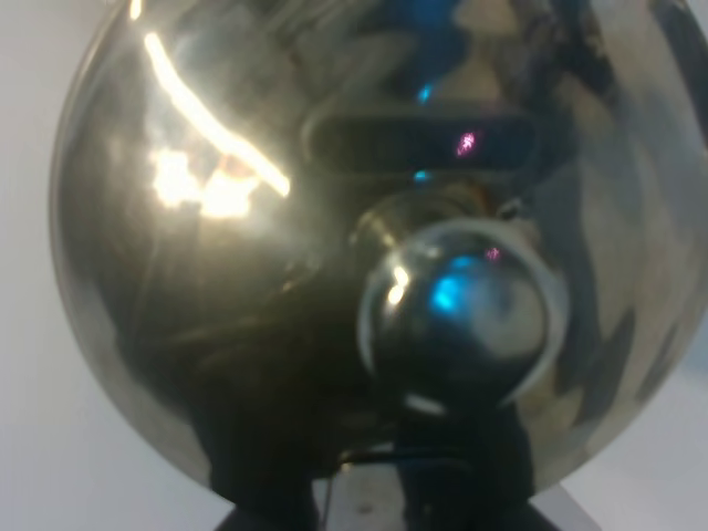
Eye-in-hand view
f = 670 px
| the spot at pixel (x=60, y=502) camera depth | 279 mm. |
| the spot at pixel (x=6, y=199) observed depth | 294 mm. |
| estimated 3D distance, the spot at pixel (x=647, y=510) to the spot at pixel (x=3, y=214) | 317 mm. |
| depth of the spot at pixel (x=647, y=506) | 311 mm. |
| the spot at pixel (x=43, y=418) range from camera | 284 mm. |
| depth at the spot at pixel (x=3, y=214) | 293 mm. |
